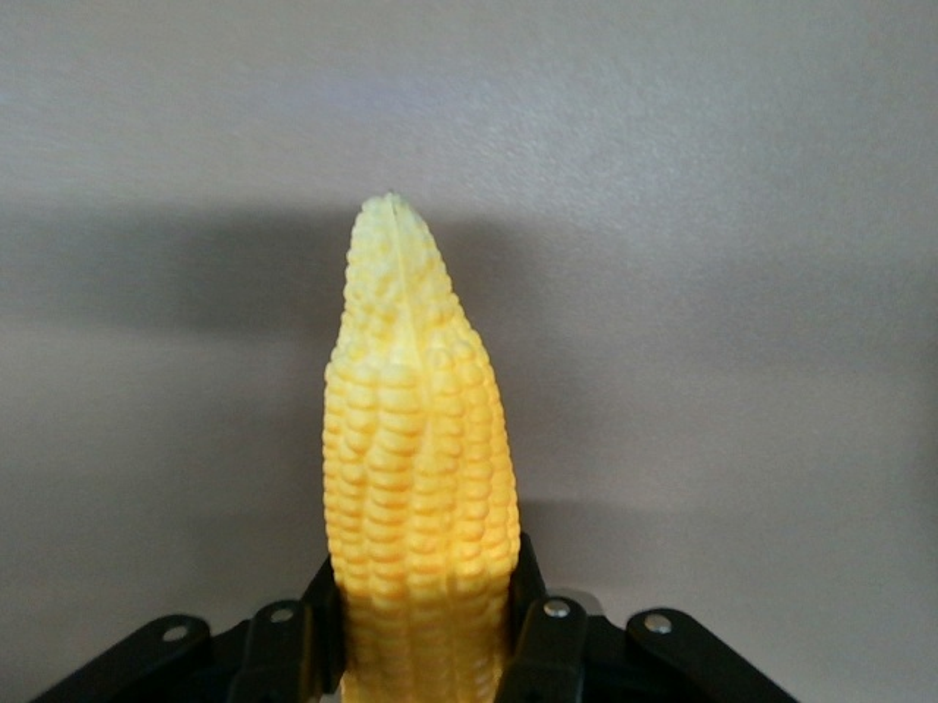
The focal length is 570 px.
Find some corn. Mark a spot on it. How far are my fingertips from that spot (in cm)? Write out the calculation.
Where the fingertips would meet: pixel (435, 560), depth ≈ 16.4 cm
Corn: pixel (421, 501), depth ≈ 11.4 cm
Ahead = object depth - fingertip depth = 11.4 - 16.4 = -5.0 cm
Right of the fingertips ≈ 0.1 cm
Down from the fingertips ≈ -3.0 cm
Total distance = sqrt(ahead^2 + right^2 + down^2) = sqrt((-5.0)^2 + 0.1^2 + (-3.0)^2) = 5.8 cm
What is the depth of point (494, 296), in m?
0.14
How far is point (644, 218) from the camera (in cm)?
14.1
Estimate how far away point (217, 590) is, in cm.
16.1
